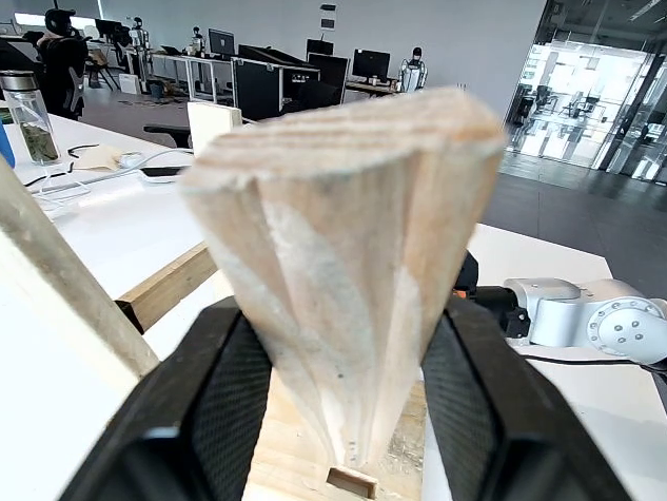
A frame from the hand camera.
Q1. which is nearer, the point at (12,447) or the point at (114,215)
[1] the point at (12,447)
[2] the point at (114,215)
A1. [1] the point at (12,447)

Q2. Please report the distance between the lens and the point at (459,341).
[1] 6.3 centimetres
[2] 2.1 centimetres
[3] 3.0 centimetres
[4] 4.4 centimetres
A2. [1] 6.3 centimetres

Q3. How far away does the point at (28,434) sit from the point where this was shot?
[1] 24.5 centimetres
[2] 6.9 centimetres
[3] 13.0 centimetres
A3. [1] 24.5 centimetres

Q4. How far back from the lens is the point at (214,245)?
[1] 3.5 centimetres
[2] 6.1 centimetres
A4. [2] 6.1 centimetres

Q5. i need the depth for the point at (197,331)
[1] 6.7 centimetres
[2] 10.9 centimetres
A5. [1] 6.7 centimetres

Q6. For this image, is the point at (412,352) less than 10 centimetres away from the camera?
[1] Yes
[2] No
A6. [1] Yes

